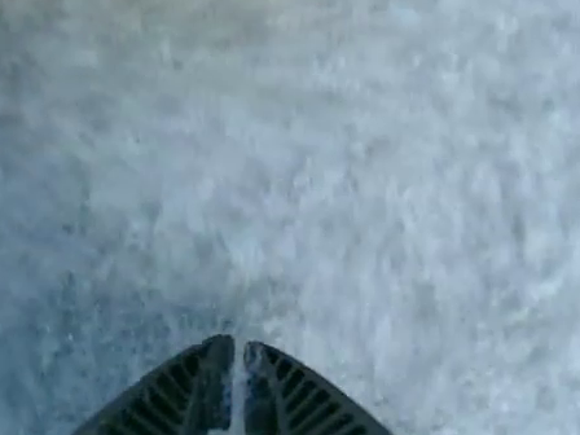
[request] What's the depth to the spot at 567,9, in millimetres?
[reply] Depth: 154 millimetres.
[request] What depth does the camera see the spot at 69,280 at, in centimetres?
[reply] About 14.1 centimetres from the camera.
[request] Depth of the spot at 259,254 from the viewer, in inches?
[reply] 5.6 inches.
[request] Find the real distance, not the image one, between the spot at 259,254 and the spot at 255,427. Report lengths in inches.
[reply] They're about 1.7 inches apart.
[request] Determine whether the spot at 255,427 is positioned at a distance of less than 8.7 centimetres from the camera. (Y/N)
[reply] N
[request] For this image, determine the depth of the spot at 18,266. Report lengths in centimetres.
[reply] 14.2 centimetres.
